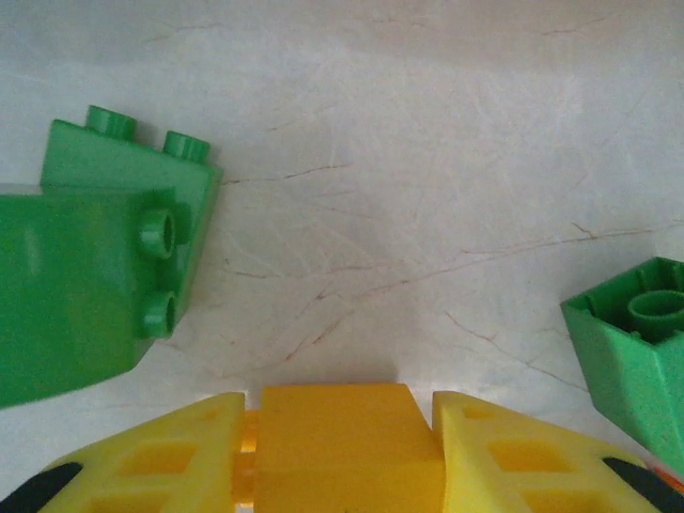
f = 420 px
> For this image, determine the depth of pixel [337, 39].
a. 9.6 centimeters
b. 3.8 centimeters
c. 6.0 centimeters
a. 9.6 centimeters
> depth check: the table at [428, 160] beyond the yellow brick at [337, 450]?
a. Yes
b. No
a. Yes
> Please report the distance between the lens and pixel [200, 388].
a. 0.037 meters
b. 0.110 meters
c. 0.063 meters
b. 0.110 meters
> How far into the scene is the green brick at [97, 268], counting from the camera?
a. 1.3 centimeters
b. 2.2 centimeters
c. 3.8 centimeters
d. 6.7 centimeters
d. 6.7 centimeters
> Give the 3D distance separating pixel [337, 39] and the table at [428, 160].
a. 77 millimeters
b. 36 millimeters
b. 36 millimeters
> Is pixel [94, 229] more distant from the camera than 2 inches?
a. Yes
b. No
a. Yes
